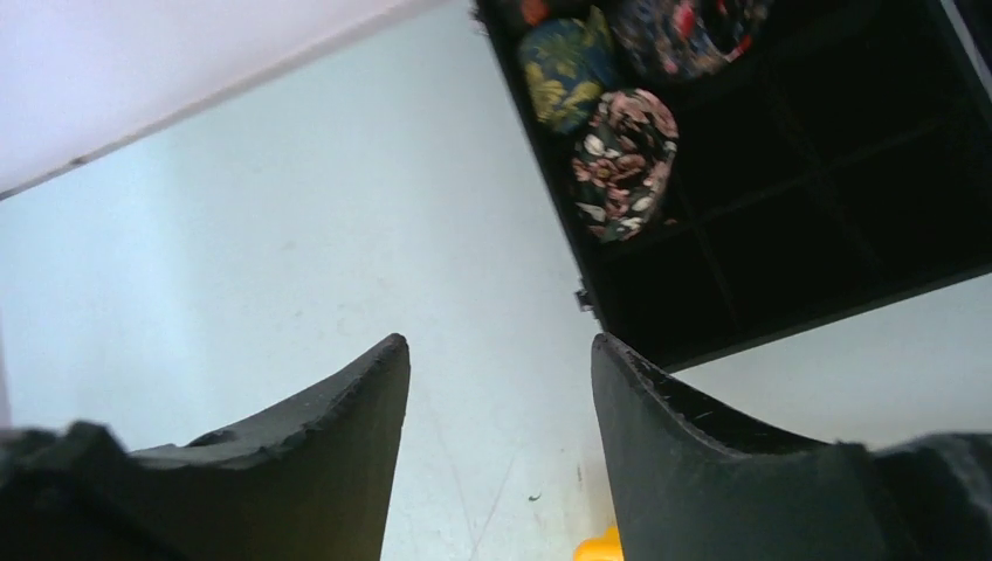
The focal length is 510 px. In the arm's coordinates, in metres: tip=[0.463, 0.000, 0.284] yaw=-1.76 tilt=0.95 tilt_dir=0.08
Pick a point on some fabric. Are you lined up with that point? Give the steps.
Fabric: pixel (625, 152)
Spot straight below the gripper: (608, 311)
Gap right in the picture ≈ 0.013 m
Gap up in the picture ≈ 0.107 m
Picture right, in the arm's axes = (cos(yaw), sin(yaw)) = (cos(-1.76), sin(-1.76)) = (-0.188, -0.982)
Picture up, in the arm's axes = (-sin(yaw), cos(yaw)) = (0.982, -0.188)
Move = gap right × picture right + gap up × picture up = 0.013 × (-0.188, -0.982) + 0.107 × (0.982, -0.188) = (0.103, -0.033) m
Target = tip + move = (0.463, 0.000) + (0.103, -0.033) = (0.566, -0.033) m
Length of the move = √(0.103² + (-0.033)²) = 0.108 m
Lined up (within 0.02 m)? 0.108 ≥ 0.02, so no
